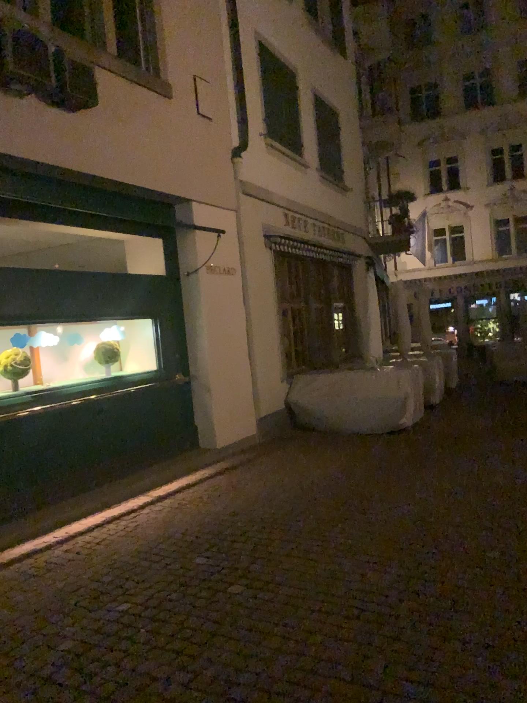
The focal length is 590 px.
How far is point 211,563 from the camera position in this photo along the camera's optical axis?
402 centimetres

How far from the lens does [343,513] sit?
4945 mm

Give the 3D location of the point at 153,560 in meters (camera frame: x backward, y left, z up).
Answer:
(-4.12, 0.76, -1.52)

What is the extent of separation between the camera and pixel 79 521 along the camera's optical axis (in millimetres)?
4906

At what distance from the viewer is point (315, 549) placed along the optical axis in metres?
4.18

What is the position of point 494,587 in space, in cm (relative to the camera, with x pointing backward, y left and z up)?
(-348, -137, -145)

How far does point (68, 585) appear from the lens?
3.79 m

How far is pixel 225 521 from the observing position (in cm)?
485

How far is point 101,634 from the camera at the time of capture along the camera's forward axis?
10.4 feet

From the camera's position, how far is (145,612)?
3373 mm

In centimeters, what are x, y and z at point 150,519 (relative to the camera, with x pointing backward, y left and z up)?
(-497, 94, -148)

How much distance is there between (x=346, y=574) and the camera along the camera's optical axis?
3.74 m

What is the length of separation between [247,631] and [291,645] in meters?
0.27

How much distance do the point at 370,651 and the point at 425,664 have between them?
26 centimetres
